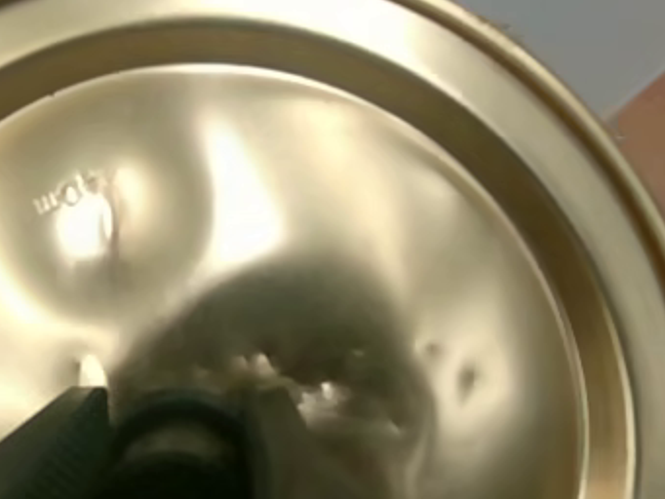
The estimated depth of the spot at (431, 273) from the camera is 0.133m.
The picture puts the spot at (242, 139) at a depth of 0.130m.
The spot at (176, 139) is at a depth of 0.130m.
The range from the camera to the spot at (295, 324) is 0.133m.
